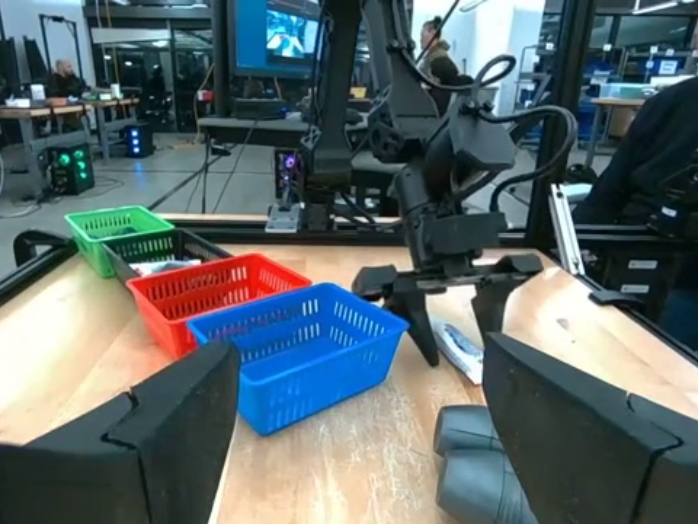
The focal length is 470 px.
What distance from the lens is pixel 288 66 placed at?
1.189 metres

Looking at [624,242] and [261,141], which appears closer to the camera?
[624,242]

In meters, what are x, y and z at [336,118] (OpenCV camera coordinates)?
(-0.019, -0.206, 0.680)

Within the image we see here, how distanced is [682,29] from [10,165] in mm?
5727

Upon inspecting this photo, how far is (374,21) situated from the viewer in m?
0.498

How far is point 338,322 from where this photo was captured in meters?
0.445

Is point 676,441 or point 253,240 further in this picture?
point 253,240

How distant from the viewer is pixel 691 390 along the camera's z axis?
1.368ft

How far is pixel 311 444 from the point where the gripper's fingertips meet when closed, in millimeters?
246

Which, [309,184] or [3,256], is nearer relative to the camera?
[309,184]

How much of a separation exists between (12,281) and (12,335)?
4.88 inches

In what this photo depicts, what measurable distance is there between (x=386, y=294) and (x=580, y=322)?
0.240m

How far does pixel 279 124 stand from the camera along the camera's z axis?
121.5 cm

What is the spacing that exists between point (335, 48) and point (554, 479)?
637mm

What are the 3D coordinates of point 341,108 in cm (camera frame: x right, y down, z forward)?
(-1.3, -21.9, 67.4)

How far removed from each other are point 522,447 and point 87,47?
15.561 feet

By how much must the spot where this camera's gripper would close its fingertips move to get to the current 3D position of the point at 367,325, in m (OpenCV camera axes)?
(0.013, 0.035, 0.305)

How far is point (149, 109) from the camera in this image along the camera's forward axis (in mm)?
4263

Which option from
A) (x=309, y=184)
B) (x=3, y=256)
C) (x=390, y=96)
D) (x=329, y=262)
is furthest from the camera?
(x=3, y=256)

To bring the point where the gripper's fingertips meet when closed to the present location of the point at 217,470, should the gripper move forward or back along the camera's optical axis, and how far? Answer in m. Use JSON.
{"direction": "back", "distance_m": 0.023}

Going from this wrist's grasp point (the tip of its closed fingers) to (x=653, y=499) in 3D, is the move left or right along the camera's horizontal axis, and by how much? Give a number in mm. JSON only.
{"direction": "right", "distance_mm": 36}

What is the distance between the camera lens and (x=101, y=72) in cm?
401.5

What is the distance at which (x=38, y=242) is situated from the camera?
62.7 cm

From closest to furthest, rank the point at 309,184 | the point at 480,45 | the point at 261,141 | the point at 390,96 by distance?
1. the point at 390,96
2. the point at 309,184
3. the point at 261,141
4. the point at 480,45

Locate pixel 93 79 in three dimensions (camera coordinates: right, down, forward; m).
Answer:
(-2.212, -1.583, 3.917)

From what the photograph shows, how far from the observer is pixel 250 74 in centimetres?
118.5

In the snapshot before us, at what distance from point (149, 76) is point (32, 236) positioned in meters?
4.118
